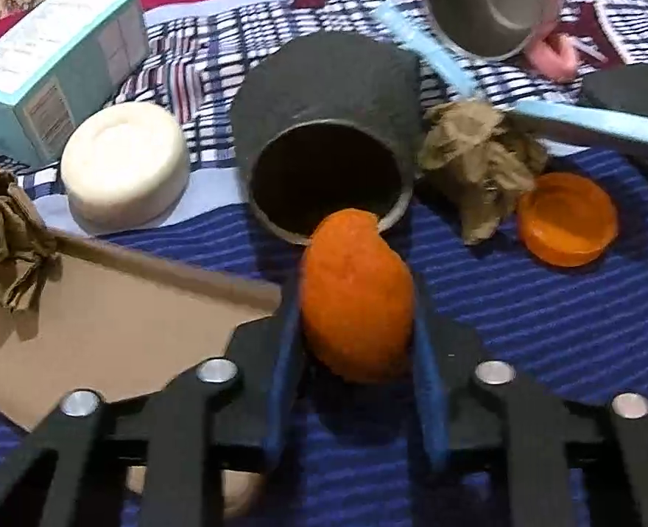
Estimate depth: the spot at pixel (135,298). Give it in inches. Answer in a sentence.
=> In camera coordinates, the spot at pixel (135,298) has a depth of 6.2 inches.
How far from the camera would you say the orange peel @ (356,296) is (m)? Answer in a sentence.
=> The orange peel @ (356,296) lies at roughly 0.100 meters from the camera.
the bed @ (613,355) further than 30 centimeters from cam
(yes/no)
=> no
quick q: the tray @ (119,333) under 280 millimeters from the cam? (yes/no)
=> yes
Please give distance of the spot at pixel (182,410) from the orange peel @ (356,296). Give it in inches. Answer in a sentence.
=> The distance separating the spot at pixel (182,410) and the orange peel @ (356,296) is roughly 1.8 inches.
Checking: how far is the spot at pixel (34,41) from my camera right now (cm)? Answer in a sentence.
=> The spot at pixel (34,41) sits 18.4 centimeters from the camera.
